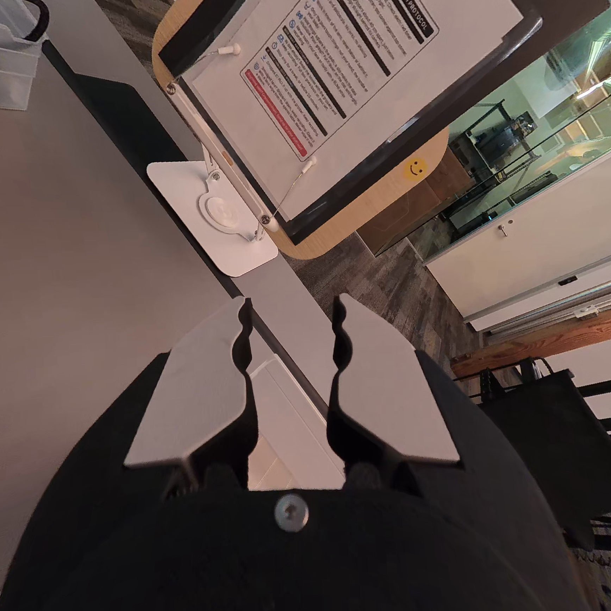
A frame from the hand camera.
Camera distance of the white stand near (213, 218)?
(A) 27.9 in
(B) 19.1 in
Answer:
B
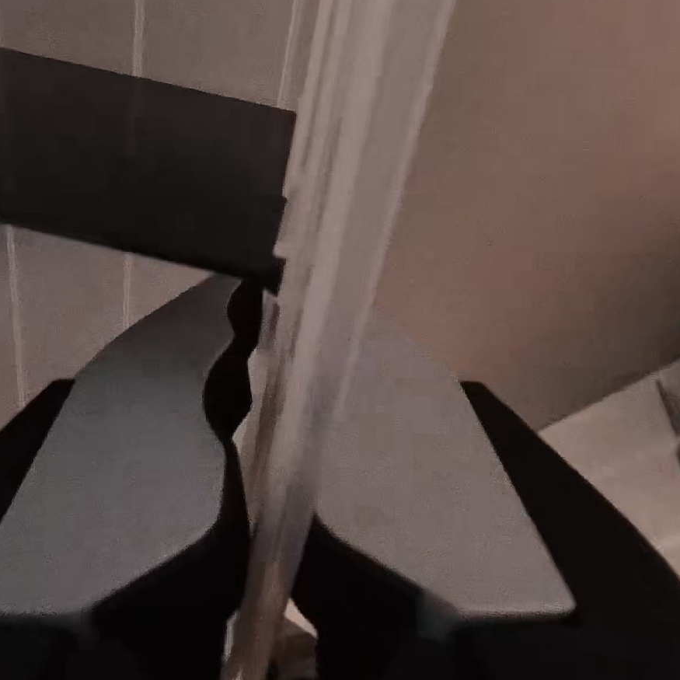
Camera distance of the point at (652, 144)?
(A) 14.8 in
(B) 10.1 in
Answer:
B
